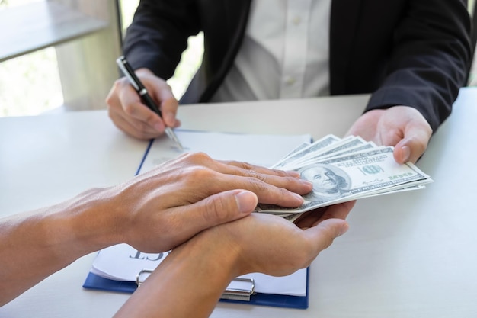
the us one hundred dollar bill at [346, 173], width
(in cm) roughly 6.3 centimeters
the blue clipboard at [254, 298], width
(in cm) roughly 19.4 centimeters
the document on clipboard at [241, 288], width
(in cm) roughly 20.1 centimeters
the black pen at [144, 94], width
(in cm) roughly 1.0 centimeters
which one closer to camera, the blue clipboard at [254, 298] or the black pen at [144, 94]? the blue clipboard
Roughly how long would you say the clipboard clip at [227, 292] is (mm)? roughly 104 millimeters
